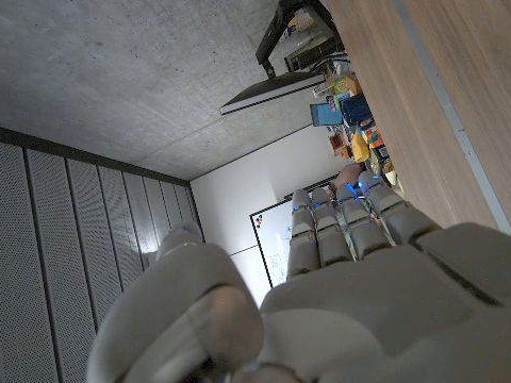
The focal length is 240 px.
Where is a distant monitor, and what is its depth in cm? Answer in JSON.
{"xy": [281, 86], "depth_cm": 79.4}
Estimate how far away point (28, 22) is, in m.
0.858
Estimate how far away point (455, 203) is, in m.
0.333
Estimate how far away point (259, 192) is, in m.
2.501
